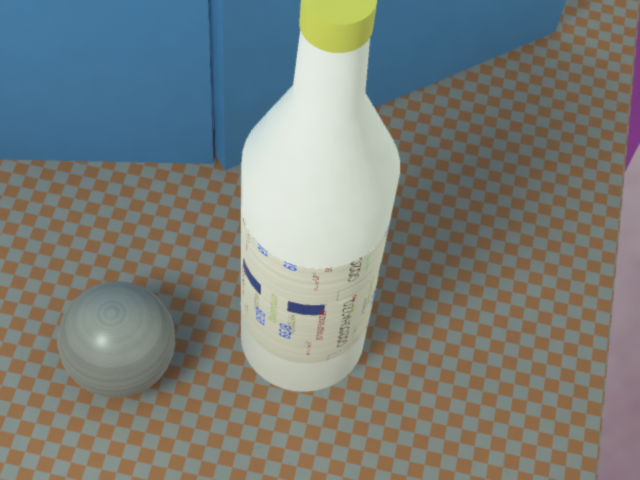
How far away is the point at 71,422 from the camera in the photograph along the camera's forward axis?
67.6 cm

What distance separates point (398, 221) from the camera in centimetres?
76.1

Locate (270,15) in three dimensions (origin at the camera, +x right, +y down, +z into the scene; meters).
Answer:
(-0.028, -0.128, 0.662)

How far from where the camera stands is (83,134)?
74.5 centimetres

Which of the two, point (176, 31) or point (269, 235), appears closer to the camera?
point (269, 235)

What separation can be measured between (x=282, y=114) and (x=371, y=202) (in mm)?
59

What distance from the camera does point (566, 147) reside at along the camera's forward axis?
2.626 feet

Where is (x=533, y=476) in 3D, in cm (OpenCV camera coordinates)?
(12.4, 13.8, 67.7)

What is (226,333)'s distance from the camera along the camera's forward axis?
0.712 meters

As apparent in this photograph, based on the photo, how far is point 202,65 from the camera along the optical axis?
2.256 ft

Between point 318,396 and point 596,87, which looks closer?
point 318,396

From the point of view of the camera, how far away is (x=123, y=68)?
68.9cm

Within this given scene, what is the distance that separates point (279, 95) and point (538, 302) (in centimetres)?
21.0

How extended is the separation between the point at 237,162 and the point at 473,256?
167 mm

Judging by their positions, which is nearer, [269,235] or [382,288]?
[269,235]

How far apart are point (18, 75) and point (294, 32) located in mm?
167

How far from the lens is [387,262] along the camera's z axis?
745 mm
